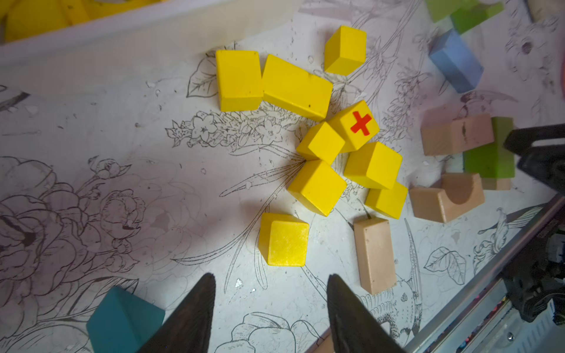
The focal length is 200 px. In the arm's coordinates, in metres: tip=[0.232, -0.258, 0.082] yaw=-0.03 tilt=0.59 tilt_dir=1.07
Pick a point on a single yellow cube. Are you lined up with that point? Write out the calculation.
Single yellow cube: pixel (285, 241)
Spot straight below the gripper: (248, 243)
Gap right in the image: about 0.022 m
Gap up in the image: about 0.007 m
Image right, in the arm's axes = (cos(yaw), sin(yaw)) = (cos(-0.03), sin(-0.03)) = (1.000, -0.030)
Image up, in the arm's axes = (-sin(yaw), cos(yaw)) = (0.030, 1.000)
Move = gap right * image right + gap up * image up = 0.022 * (1.000, -0.030) + 0.007 * (0.030, 1.000) = (0.022, 0.006) m
Goal = tip + move = (0.232, -0.258) + (0.022, 0.006) = (0.254, -0.252) m
Distance to move = sqrt(0.022^2 + 0.006^2) = 0.023 m
Lined up (within 0.02 m)? 0.023 >= 0.02, so no
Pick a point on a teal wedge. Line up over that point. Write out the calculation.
Teal wedge: pixel (121, 321)
Spot straight below the gripper: (248, 243)
Gap right in the image: about -0.081 m
Gap up in the image: about -0.034 m
Image right, in the arm's axes = (cos(yaw), sin(yaw)) = (cos(-0.03), sin(-0.03)) = (1.000, -0.030)
Image up, in the arm's axes = (-sin(yaw), cos(yaw)) = (0.030, 1.000)
Move = gap right * image right + gap up * image up = -0.081 * (1.000, -0.030) + (-0.034) * (0.030, 1.000) = (-0.082, -0.032) m
Goal = tip + move = (0.232, -0.258) + (-0.082, -0.032) = (0.150, -0.290) m
Distance to move = sqrt((-0.082)^2 + (-0.032)^2) = 0.088 m
Lined up to begin with (within 0.02 m)? 0.088 >= 0.02, so no
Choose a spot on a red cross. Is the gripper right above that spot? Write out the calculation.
Red cross: pixel (360, 123)
Spot straight below the gripper: (248, 243)
Gap right in the image: about 0.087 m
Gap up in the image: about 0.091 m
Image right, in the arm's axes = (cos(yaw), sin(yaw)) = (cos(-0.03), sin(-0.03)) = (1.000, -0.030)
Image up, in the arm's axes = (-sin(yaw), cos(yaw)) = (0.030, 1.000)
Move = gap right * image right + gap up * image up = 0.087 * (1.000, -0.030) + 0.091 * (0.030, 1.000) = (0.090, 0.088) m
Goal = tip + move = (0.232, -0.258) + (0.090, 0.088) = (0.322, -0.170) m
Distance to move = sqrt(0.090^2 + 0.088^2) = 0.126 m
Lined up (within 0.02 m)? 0.126 >= 0.02, so no
